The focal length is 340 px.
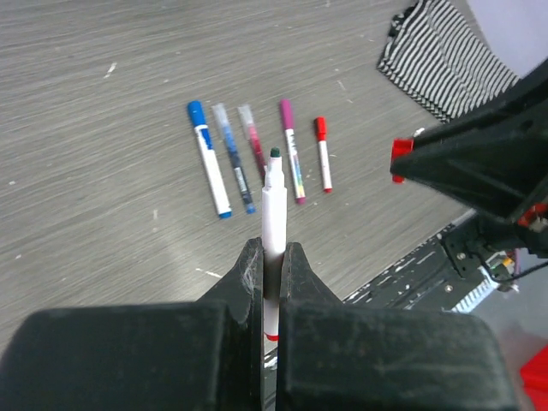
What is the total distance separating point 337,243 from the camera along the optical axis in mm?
448

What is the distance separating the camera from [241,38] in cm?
44.9

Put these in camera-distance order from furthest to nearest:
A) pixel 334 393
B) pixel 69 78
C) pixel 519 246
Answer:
pixel 519 246, pixel 69 78, pixel 334 393

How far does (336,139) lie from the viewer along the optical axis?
0.48 metres

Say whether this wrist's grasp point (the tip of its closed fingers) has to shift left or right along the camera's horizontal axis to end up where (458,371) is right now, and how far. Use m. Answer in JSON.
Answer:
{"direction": "right", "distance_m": 0.020}

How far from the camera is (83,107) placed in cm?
36.2

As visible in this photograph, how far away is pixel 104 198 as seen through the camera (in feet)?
1.16

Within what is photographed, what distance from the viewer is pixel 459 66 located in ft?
1.93

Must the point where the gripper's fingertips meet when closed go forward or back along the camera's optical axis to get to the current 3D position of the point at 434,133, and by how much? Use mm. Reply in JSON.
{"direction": "forward", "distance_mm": 71}

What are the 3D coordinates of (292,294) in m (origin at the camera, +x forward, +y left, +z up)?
(0.087, -0.005, -0.023)

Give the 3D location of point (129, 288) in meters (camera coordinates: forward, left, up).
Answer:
(0.348, 0.151, -0.085)

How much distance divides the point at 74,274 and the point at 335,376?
14.48 inches

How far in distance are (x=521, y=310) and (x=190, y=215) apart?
0.55 meters

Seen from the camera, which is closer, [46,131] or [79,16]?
[46,131]

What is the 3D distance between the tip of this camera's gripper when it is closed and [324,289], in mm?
61

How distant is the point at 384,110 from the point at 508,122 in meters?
0.35

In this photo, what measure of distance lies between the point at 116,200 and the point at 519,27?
2.533ft

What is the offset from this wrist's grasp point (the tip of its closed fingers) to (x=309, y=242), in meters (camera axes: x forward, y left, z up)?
(0.283, -0.048, -0.029)

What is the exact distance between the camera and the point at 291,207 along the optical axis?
0.43 m

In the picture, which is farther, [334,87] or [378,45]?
[378,45]

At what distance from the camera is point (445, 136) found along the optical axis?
0.22 metres

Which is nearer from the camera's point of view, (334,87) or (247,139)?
(247,139)

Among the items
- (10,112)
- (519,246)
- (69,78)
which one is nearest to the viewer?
(10,112)

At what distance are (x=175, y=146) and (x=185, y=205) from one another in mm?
71

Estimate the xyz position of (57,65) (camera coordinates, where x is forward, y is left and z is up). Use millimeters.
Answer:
(360, 235, 154)

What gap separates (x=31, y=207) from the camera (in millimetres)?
329

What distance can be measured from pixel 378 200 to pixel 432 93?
0.23 meters
